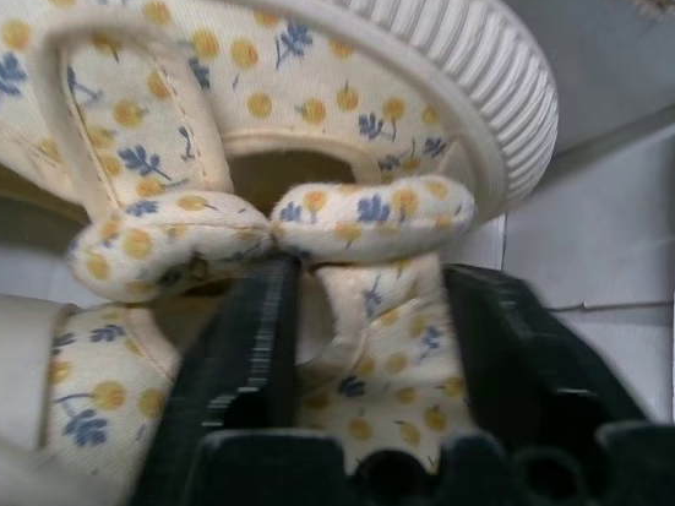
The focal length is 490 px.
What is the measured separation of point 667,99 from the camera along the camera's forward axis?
0.13 metres

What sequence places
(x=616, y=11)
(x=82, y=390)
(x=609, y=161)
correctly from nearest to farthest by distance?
1. (x=82, y=390)
2. (x=616, y=11)
3. (x=609, y=161)

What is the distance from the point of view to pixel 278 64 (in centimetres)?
8.9

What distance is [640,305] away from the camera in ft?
0.44

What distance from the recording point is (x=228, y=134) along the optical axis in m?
0.10

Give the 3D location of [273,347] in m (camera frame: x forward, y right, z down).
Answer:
(0.072, -0.009, 0.014)

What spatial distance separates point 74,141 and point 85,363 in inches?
1.58

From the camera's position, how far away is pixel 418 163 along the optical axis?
0.11 m

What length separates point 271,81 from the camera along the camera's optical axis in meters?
0.09

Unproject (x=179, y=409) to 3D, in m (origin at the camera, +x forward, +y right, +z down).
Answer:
(0.062, -0.020, 0.020)

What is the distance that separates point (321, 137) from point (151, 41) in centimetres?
3.5

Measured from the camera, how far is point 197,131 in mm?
90

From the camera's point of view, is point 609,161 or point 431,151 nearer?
point 431,151

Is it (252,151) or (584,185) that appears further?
(584,185)

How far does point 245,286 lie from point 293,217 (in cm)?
1.6

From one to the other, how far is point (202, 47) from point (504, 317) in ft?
0.23

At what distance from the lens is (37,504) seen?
0.223 feet

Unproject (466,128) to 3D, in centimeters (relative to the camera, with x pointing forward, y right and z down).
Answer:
(10.1, 2.7, -2.6)

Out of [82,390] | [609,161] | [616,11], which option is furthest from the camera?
[609,161]

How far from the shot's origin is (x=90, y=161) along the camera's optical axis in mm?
89

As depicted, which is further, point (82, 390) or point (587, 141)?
point (587, 141)

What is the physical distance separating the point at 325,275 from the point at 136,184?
0.04 metres
